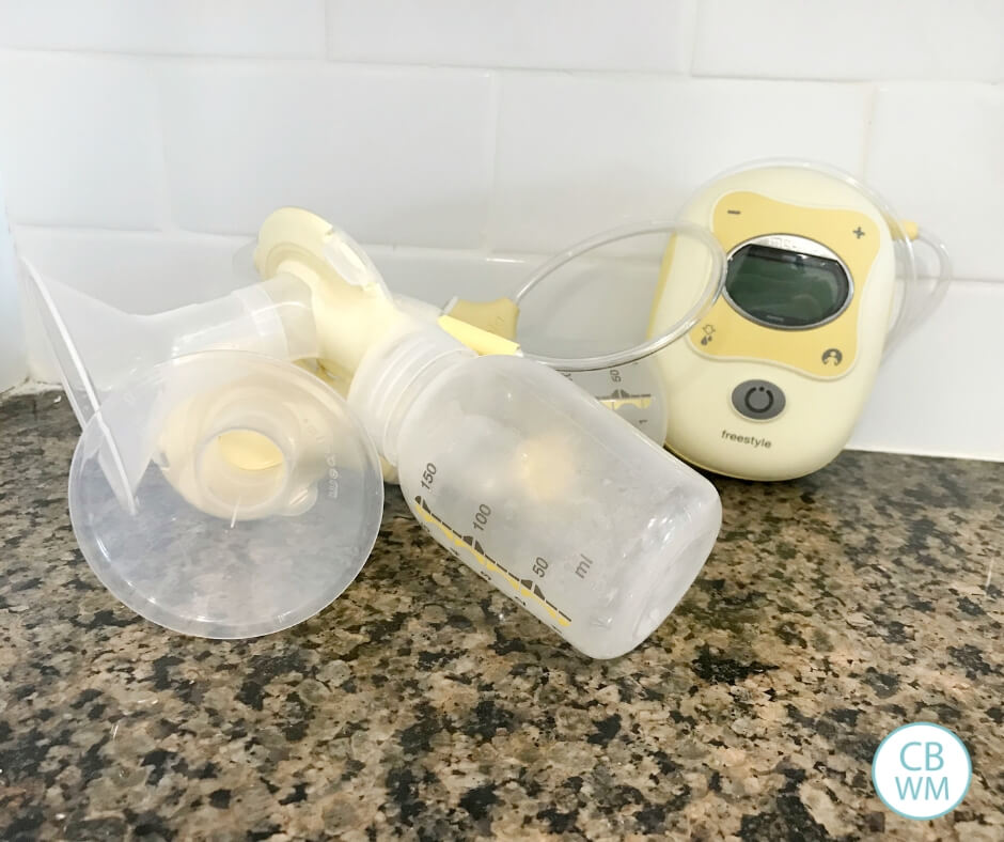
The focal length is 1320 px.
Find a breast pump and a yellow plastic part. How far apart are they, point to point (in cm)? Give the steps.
Breast pump: pixel (301, 460), depth: about 41.0 cm
Yellow plastic part: pixel (788, 341), depth: about 48.7 cm
Offset across the image: about 17.3 cm
Depth offset = 48.7 - 41.0 = 7.7 cm
Total distance = sqrt(offset across the image^2 + depth offset^2) = sqrt(17.3^2 + 7.7^2) = 18.9 cm
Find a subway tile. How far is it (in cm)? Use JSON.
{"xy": [648, 147], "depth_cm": 52.2}
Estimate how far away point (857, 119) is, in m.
0.510
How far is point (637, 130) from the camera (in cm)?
52.0
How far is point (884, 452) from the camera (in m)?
0.555
